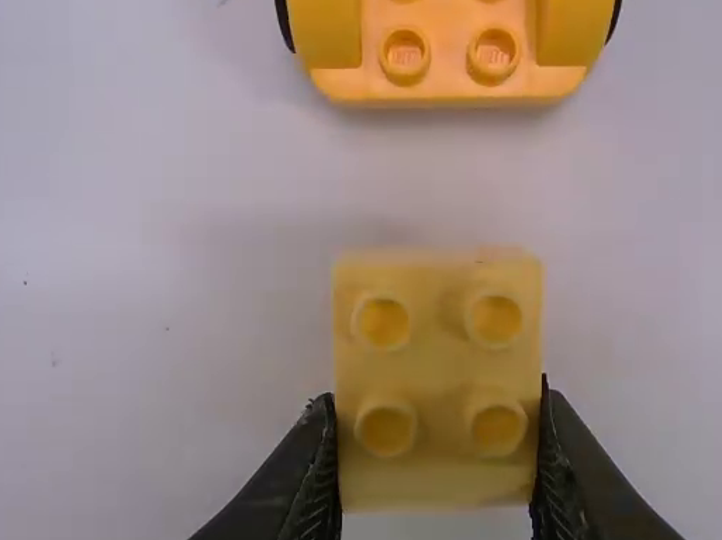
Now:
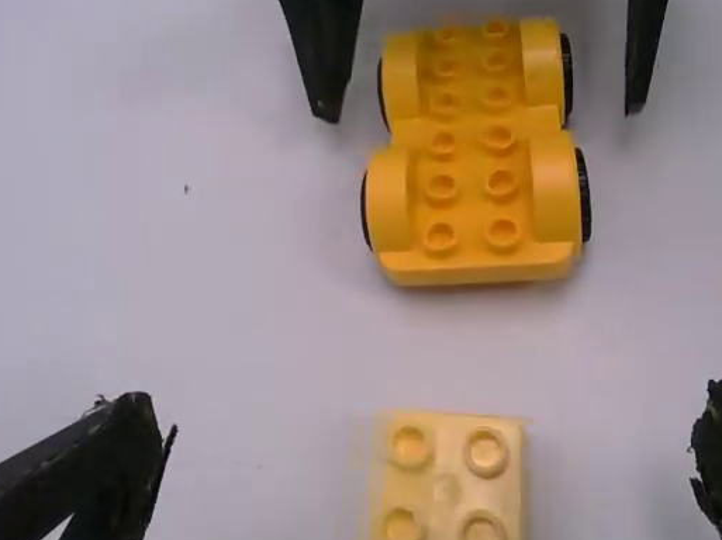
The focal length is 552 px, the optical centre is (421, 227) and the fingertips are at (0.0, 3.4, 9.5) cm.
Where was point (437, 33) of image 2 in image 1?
out of view
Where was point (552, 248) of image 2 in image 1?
[558, 74]
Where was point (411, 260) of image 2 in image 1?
[359, 83]
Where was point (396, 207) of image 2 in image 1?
out of view
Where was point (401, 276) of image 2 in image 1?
[343, 101]
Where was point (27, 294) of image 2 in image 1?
out of view
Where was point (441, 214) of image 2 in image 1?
[403, 10]
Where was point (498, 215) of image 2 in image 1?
[489, 20]
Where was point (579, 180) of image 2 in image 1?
out of view
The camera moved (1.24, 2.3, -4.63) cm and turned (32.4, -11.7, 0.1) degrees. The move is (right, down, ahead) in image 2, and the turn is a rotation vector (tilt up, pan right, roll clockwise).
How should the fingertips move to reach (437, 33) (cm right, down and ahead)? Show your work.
Same point in image 1: out of view, so can't triangulate
Depth ~ 18.5 cm
Right of the camera = (x - centre x) * depth / focal length = (437 - 421) * 18.5 / 552 = 0.5 cm
Down from the camera = (y - centre y) * depth / focal length = (33 - 227) * 18.5 / 552 = -6.5 cm
From the fingertips = (right, down, depth) - fingertips = (0.5, -6.5, 18.5) - (0.0, 3.4, 9.5) = (0.5, -9.9, 9.0) cm
Would closing now pinch that exact spot? no
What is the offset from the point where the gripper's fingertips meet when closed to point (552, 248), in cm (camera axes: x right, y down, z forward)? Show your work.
Same point in image 1: (558, 74)
Lens distortion: small
Corrected for the turn = (558, 74) rotated by (-32.4, 11.7, -0.1) degrees = (690, 396)
Parallax in y = 396 - 248 = 148 px
Pixels from centre = 396 - 227 = 169 px
Depth = (focal length * move down - pixels from centre * move ahead) / parallax = (552 * 2.3 - 169 * (-4.63)) / 148 = (1269.6 - (-782.47)) / 148 = 2052.07 / 148 = 13.9 cm
Right of the camera = (x - centre x) * depth / focal length = (552 - 421) * 13.9 / 552 = 3.3 cm
Down from the camera = (y - centre y) * depth / focal length = (248 - 227) * 13.9 / 552 = 0.5 cm
From the fingertips = (right, down, depth) - fingertips = (3.3, 0.5, 13.9) - (0.0, 3.4, 9.5) = (3.3, -2.9, 4.4) cm
Would closing now pinch that exact spot? no
